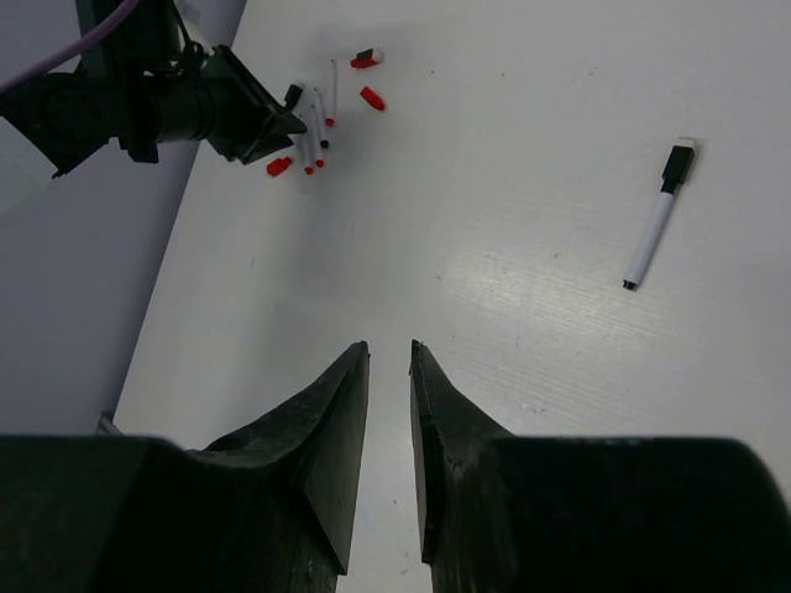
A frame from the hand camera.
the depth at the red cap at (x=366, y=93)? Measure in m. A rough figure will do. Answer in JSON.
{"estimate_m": 0.52}

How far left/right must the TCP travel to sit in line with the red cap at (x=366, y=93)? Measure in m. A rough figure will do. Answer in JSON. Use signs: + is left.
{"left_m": 0.04}

